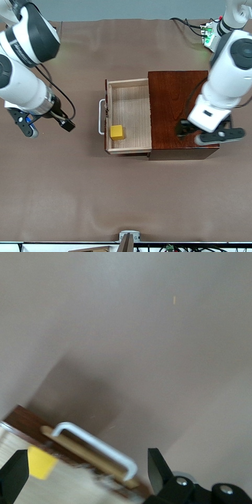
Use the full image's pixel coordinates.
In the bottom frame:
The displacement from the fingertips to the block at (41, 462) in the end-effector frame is 88 millimetres to the left, 100 millimetres down and 166 millimetres forward.
